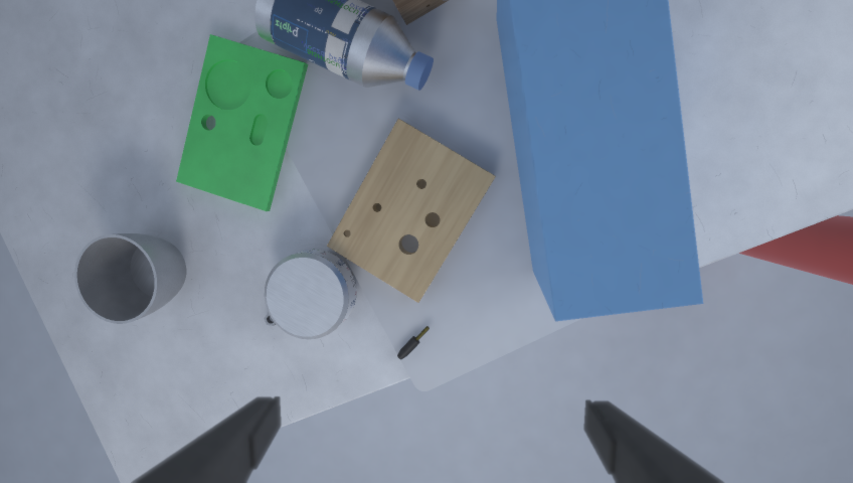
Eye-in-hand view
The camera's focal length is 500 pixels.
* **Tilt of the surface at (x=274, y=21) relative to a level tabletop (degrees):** 32
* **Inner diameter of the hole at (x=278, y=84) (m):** 0.028
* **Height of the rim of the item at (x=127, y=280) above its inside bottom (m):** 0.059
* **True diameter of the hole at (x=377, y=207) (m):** 0.009
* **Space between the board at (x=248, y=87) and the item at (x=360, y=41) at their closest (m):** 0.009
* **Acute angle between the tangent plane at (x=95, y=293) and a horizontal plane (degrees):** 87
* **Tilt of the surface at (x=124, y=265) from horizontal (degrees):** 72
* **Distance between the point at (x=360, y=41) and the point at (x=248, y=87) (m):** 0.144
